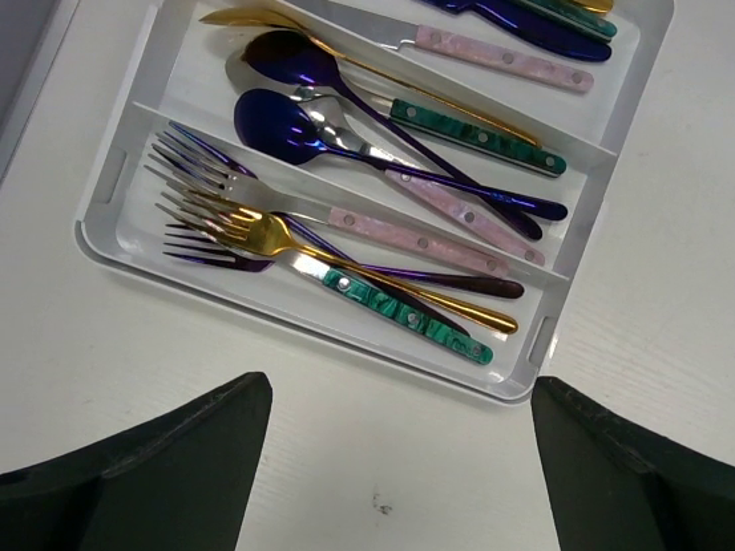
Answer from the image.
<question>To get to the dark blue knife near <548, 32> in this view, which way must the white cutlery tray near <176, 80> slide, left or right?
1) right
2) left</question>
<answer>1) right</answer>
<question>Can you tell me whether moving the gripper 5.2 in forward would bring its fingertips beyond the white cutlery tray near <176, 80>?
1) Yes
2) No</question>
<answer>2) No</answer>
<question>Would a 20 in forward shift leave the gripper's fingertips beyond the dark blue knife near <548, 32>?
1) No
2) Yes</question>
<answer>2) Yes</answer>
